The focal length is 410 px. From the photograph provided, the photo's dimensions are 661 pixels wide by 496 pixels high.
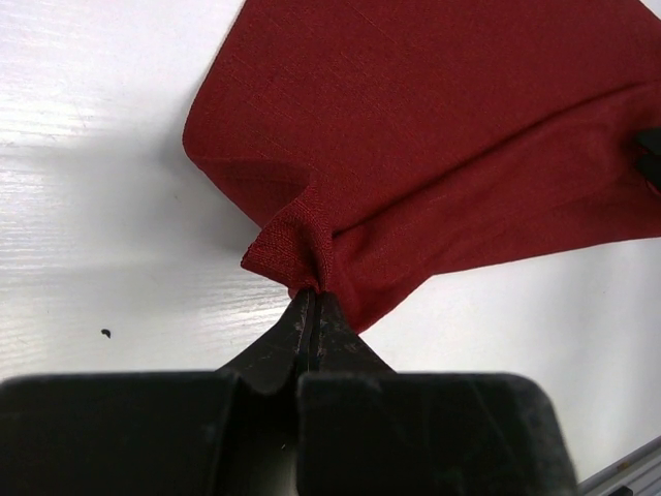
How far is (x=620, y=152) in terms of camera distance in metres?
0.35

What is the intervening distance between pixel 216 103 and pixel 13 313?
0.13 m

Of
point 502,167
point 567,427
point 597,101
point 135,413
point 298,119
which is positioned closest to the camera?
point 135,413

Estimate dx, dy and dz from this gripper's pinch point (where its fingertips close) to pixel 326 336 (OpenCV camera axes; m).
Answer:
(0.004, 0.004, -0.051)

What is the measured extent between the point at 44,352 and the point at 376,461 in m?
0.21

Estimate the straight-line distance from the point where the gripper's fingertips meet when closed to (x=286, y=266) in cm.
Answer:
1.8

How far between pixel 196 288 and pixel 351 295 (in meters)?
0.09

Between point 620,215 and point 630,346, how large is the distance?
0.20 meters

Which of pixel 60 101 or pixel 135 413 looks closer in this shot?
pixel 135 413

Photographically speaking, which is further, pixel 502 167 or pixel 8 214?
pixel 502 167

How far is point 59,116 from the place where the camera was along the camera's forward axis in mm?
172

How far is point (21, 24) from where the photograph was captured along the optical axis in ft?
0.53

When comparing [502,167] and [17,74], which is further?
[502,167]

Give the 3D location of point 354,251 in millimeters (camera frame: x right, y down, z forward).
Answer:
(13, -1, 250)

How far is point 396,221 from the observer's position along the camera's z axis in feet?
0.84

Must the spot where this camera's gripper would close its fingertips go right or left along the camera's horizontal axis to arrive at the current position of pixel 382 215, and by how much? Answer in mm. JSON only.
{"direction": "right", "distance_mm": 37}

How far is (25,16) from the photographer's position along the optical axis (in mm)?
161

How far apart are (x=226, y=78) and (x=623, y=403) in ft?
1.90

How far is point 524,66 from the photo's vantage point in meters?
0.29

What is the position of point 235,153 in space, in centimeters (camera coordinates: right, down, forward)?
(-5.1, -5.2, 20.9)

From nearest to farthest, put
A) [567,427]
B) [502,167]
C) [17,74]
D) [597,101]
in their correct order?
[17,74], [502,167], [597,101], [567,427]

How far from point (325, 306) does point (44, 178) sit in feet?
0.47

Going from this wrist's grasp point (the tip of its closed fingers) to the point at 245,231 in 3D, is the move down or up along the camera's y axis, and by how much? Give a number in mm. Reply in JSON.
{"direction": "up", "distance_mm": 28}

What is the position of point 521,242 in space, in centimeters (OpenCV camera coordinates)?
(15.3, -0.9, 32.8)

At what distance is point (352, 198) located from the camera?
246mm

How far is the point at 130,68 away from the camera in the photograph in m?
0.18

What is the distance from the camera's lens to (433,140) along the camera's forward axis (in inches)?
10.40
